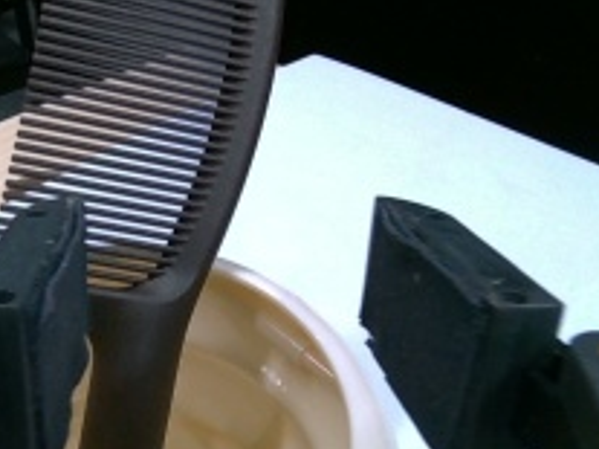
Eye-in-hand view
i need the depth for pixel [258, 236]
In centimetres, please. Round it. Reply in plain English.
Close to 31 centimeters.
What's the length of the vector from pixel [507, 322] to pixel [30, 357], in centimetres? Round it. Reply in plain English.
About 6 centimeters, straight-line.
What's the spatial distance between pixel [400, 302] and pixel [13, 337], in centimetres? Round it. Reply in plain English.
Roughly 6 centimeters in a straight line.
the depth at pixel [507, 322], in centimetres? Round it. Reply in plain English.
The camera is 8 centimeters from pixel [507, 322].
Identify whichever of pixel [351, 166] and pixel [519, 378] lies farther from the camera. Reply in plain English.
Farther: pixel [351, 166]
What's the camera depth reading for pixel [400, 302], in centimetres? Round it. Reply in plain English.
Estimated at 10 centimeters.
